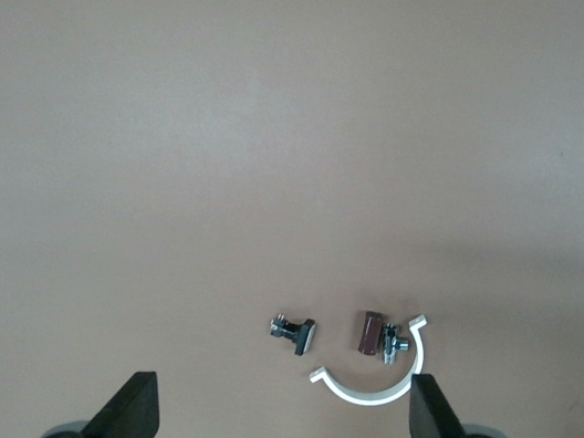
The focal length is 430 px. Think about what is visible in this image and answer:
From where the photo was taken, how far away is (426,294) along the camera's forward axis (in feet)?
2.102

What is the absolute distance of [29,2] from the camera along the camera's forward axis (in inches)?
26.72

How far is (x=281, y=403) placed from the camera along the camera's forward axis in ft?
2.262

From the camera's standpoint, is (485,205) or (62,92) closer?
(485,205)

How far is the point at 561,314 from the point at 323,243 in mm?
373

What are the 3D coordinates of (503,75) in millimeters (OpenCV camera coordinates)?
(299, -202, 596)

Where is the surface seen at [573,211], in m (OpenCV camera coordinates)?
(0.408, -0.011, 0.600)

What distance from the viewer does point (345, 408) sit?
675 millimetres

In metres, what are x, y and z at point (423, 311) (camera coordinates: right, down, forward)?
(0.201, 0.142, 0.644)

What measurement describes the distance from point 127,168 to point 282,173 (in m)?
0.245

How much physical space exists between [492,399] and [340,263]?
0.321m

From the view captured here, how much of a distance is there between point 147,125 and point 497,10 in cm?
53.3

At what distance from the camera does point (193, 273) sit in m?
0.688

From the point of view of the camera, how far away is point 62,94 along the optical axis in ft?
2.253

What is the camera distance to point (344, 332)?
663 millimetres

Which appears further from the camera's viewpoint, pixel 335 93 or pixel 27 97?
pixel 27 97

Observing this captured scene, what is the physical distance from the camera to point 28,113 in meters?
0.697

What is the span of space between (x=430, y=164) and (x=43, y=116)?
604 mm

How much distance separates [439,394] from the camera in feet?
0.423

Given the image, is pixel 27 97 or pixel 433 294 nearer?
pixel 433 294

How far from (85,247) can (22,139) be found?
0.644ft
